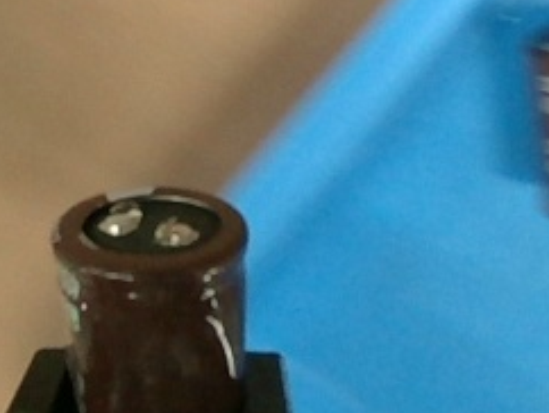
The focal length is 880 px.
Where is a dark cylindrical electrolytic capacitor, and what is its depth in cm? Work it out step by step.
Location: (150, 262)
Opposite edges: (75, 397), (241, 397)
Size in pixels = 241 − 75 = 166 px
Physical size ≈ 2.5 cm
Distance = focal length × physical size / size in pixels = 880 × 2.5 / 166 = 13.3 cm
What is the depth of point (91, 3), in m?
0.237
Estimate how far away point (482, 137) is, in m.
0.235
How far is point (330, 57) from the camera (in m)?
0.234
